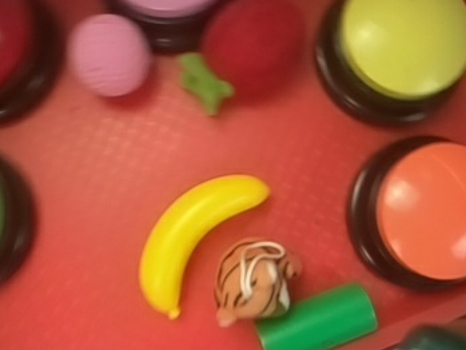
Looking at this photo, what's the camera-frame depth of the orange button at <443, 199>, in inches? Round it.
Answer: Approx. 9 in
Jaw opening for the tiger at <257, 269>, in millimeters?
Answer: Approx. 34 mm
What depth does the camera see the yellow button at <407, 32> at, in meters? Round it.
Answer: Approx. 0.22 m
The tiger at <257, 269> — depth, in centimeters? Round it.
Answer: Approx. 20 cm
